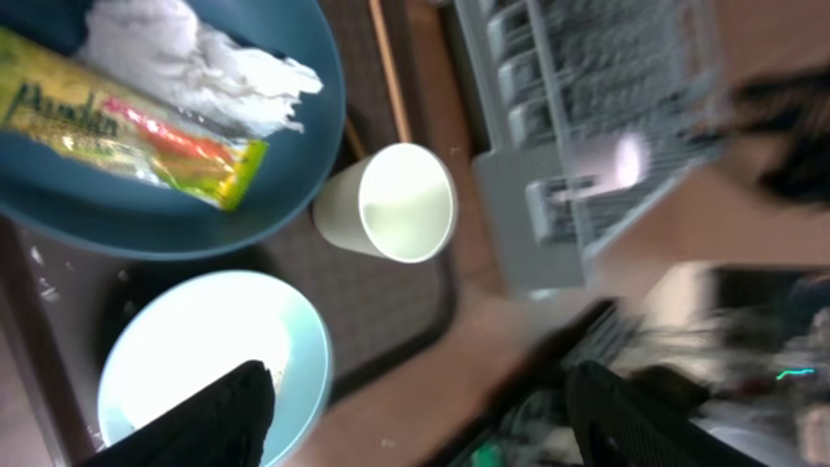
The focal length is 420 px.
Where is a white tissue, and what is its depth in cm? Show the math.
Location: (160, 51)
Edge pixels: (179, 106), (214, 29)
Apparent span = √((214 - 179)² + (106 - 29)²) = 85 px
Physical span ≈ 5.0 cm
Distance from the camera = focal length × physical span / apparent span = 420 × 5.0 / 85 = 24.7 cm
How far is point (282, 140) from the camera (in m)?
0.28
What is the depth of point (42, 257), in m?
0.21
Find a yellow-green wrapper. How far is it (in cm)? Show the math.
Location: (105, 127)
Edge pixels: (98, 168), (131, 92)
Apparent span = √((131 - 98)² + (168 - 92)²) = 83 px
Physical span ≈ 4.3 cm
Distance from the camera = focal length × physical span / apparent span = 420 × 4.3 / 83 = 21.8 cm
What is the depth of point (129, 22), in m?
0.22
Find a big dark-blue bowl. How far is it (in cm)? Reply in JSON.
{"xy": [122, 218], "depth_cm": 22.3}
